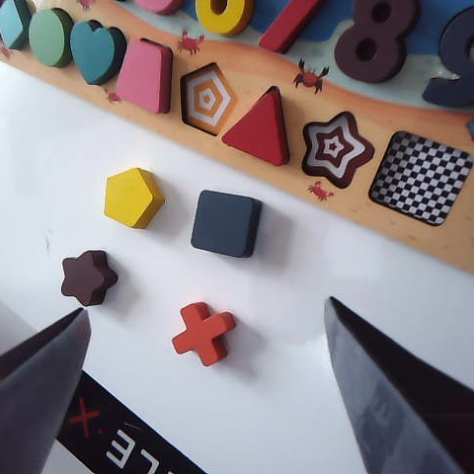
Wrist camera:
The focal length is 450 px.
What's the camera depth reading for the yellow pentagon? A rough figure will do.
Approx. 262 mm.

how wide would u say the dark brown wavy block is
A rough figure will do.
Approx. 34 mm.

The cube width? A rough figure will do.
Approx. 35 mm.

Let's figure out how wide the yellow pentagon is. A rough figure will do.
Approx. 37 mm.

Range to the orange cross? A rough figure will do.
Approx. 245 mm.

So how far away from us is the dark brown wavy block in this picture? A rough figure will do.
Approx. 275 mm.

